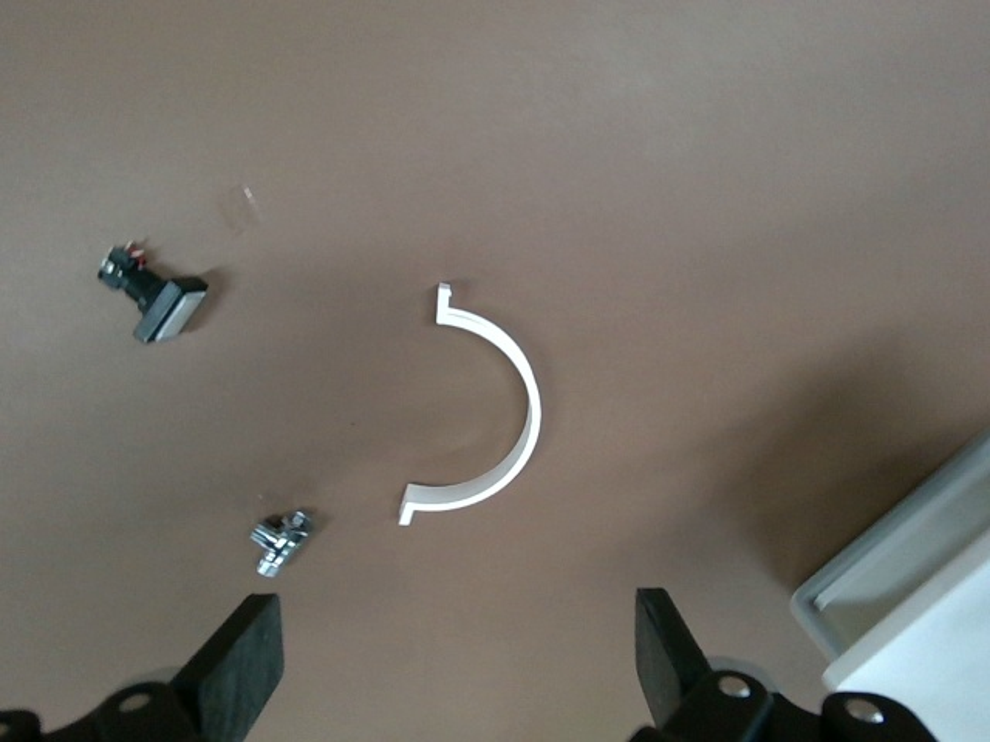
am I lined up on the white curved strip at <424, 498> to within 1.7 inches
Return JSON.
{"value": false}
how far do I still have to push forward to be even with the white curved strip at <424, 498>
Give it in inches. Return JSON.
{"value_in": 12.2}
